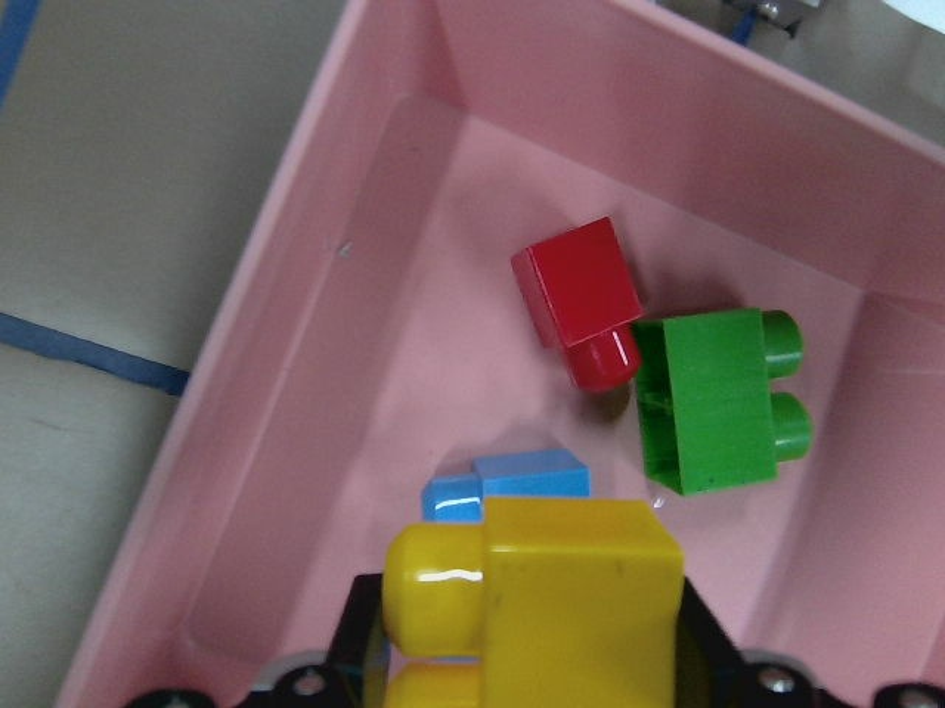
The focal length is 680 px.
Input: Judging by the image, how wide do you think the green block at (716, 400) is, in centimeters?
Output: 5.6
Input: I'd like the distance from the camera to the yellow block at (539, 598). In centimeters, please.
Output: 12.6
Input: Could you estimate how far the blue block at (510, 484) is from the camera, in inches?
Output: 9.3
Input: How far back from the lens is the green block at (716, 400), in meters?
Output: 0.240
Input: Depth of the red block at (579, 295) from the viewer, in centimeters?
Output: 23.4
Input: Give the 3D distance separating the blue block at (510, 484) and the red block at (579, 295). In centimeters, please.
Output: 6.9
